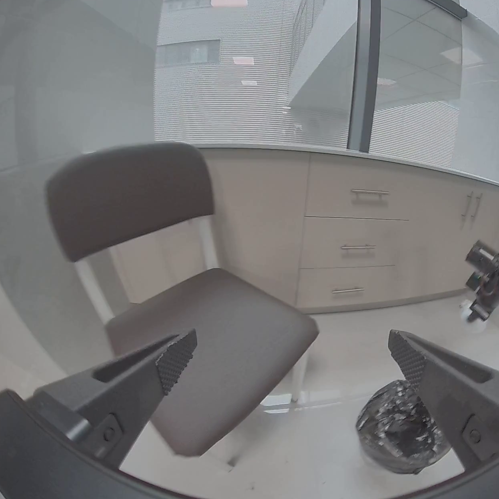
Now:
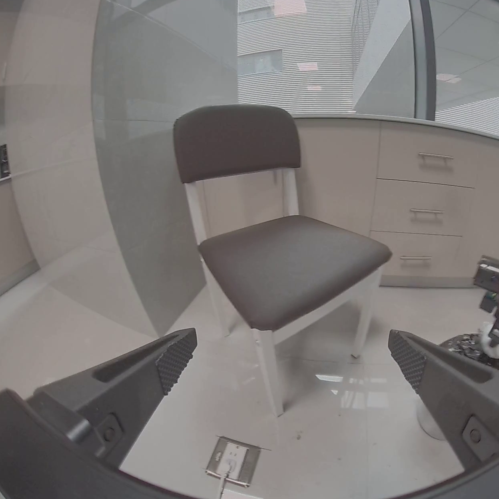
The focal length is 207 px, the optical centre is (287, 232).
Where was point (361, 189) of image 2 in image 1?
[288, 228]
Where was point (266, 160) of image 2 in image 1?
[171, 216]
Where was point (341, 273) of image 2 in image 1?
[262, 379]
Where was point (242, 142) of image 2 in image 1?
[137, 201]
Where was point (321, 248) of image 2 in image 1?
[240, 335]
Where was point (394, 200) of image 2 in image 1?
[325, 237]
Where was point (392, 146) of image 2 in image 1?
[323, 181]
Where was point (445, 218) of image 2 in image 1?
[377, 250]
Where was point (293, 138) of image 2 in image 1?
[205, 182]
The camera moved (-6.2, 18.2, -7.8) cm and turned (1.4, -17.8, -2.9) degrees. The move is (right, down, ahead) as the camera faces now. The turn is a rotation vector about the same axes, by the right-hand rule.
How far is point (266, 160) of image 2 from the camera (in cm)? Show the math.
In image 1: (171, 216)
Lens distortion: too large to triangulate
Depth ≈ 60.4 cm
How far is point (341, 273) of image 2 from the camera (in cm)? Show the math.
In image 1: (262, 379)
Lens distortion: too large to triangulate
Depth ≈ 38.1 cm
